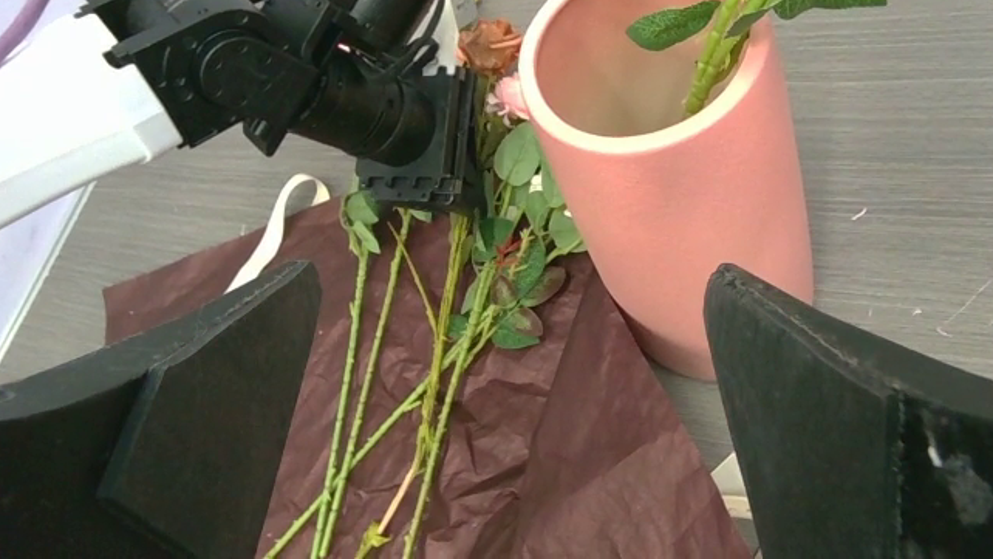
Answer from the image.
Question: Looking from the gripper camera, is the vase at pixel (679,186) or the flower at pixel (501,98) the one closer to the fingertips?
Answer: the vase

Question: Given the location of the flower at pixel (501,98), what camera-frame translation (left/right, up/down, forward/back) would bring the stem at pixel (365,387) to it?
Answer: right by 4.0 inches, then up by 8.7 inches, then forward by 0.7 inches

